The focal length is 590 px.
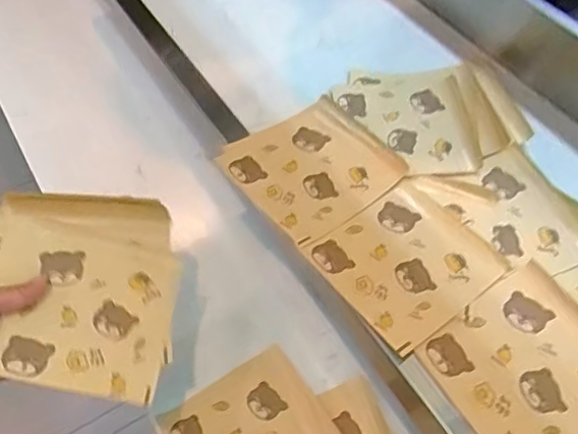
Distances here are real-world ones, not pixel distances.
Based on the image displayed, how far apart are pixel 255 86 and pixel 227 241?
0.634 feet

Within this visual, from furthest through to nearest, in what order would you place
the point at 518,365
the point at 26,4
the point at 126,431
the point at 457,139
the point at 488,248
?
the point at 126,431, the point at 26,4, the point at 457,139, the point at 488,248, the point at 518,365

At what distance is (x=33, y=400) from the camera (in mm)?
1386

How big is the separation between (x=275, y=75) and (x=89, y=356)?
1.297 ft

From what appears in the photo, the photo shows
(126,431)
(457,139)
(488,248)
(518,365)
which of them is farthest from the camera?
(126,431)

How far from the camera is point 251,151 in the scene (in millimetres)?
612

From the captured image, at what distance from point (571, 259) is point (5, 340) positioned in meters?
0.498

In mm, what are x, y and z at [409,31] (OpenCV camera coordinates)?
(151, -232, 733)

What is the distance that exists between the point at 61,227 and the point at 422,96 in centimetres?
40.9

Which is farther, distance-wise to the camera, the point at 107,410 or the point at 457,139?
the point at 107,410

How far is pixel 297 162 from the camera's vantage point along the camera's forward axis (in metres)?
0.611

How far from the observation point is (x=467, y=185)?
1.917ft

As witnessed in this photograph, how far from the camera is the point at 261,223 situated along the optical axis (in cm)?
70.9

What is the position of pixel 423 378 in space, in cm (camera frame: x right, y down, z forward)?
(10.7, 12.8, 46.5)

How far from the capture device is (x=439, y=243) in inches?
21.50

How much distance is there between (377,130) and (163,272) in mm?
272

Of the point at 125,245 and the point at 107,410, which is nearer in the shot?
the point at 125,245

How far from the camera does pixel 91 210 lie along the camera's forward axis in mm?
544

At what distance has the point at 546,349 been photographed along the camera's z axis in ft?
1.589

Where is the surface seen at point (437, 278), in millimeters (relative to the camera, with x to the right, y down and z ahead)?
(132, 55, 523)

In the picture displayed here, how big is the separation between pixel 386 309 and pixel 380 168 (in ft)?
0.543

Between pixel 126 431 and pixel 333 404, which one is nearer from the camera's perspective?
pixel 333 404

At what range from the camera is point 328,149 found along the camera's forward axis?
0.625m
